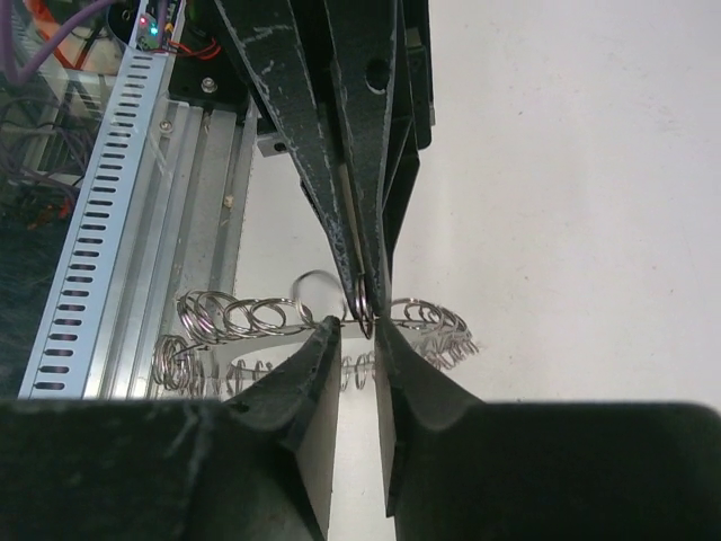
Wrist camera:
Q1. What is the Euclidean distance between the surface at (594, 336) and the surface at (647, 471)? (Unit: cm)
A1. 40.4 cm

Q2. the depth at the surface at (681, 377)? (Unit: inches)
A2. 15.3 in

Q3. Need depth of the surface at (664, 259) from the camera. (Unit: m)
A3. 0.435 m

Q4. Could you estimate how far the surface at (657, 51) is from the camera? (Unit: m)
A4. 0.559 m

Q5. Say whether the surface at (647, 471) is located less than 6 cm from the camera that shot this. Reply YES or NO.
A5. YES

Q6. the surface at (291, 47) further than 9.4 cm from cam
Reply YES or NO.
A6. YES

